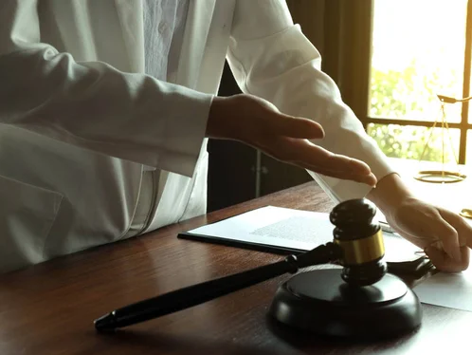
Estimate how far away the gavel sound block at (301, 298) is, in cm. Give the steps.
Edges: (100, 331), (368, 203)
Physical span ≈ 31.9 cm
Span in pixels = √((368 − 100)² + (331 − 203)²) = 297 px
Focal length ≈ 670 px
Depth = focal length × physical span ÷ span in pixels = 670 × 31.9 ÷ 297 = 72.0 cm
